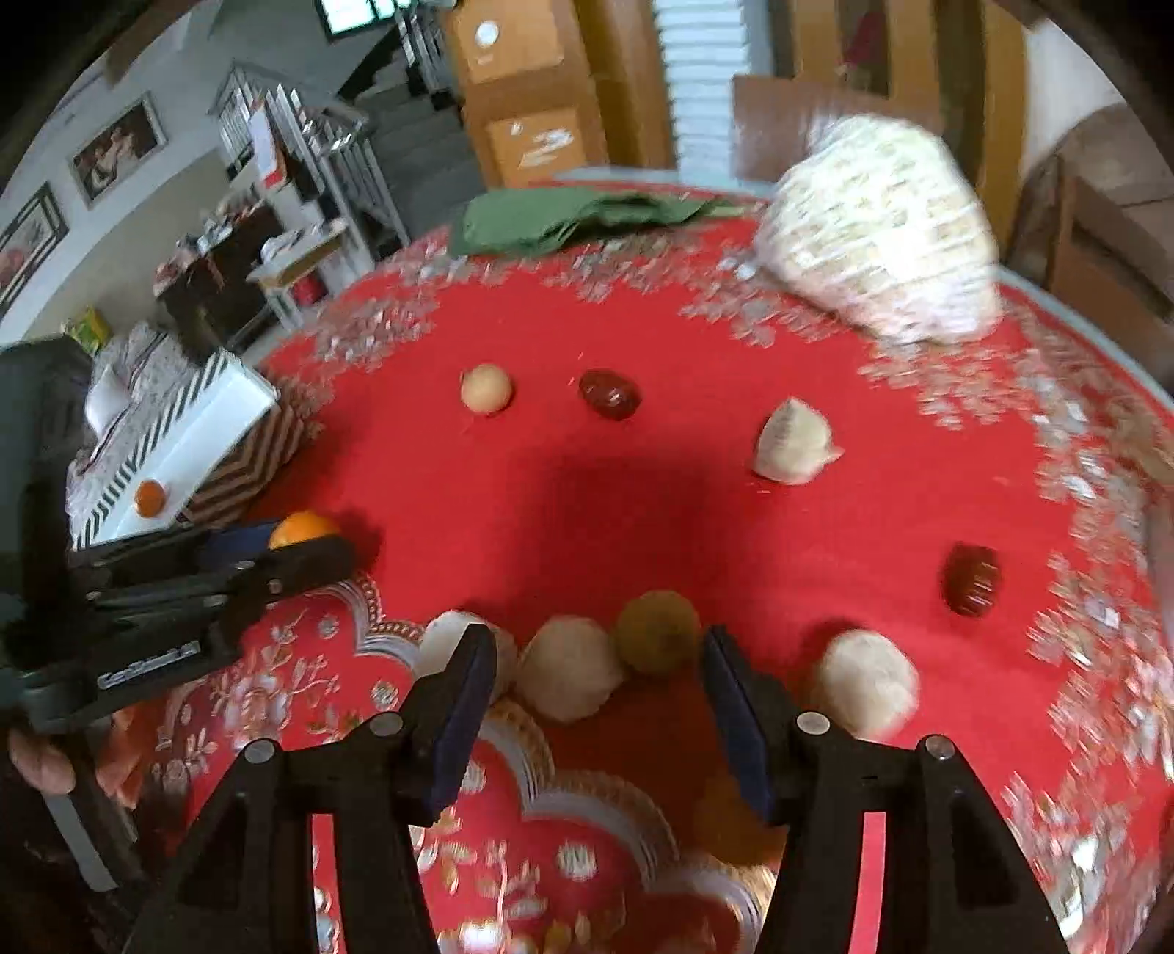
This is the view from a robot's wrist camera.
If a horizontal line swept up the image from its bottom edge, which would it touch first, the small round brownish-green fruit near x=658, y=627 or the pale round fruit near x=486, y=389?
The small round brownish-green fruit
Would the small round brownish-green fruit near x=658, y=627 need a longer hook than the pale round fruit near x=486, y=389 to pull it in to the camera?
No
